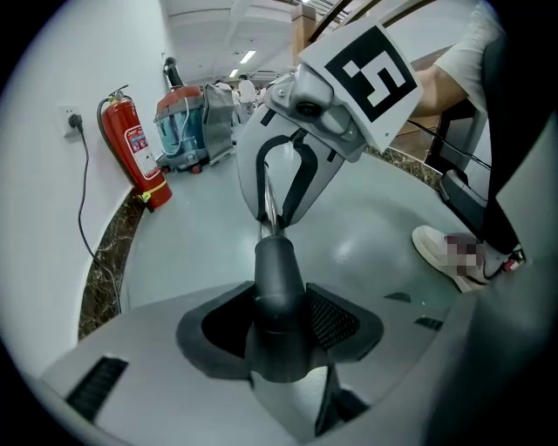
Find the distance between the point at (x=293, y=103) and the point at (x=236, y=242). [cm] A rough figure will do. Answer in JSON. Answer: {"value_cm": 28}
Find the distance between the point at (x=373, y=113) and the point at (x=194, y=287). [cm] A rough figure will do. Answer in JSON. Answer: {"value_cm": 35}
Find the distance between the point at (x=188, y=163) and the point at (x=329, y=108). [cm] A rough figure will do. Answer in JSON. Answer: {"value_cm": 73}
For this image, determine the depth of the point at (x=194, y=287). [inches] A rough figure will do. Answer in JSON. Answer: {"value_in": 9}
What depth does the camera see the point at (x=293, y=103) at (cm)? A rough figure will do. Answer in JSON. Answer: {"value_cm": 7}
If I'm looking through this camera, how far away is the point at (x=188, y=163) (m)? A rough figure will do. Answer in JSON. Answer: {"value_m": 0.57}
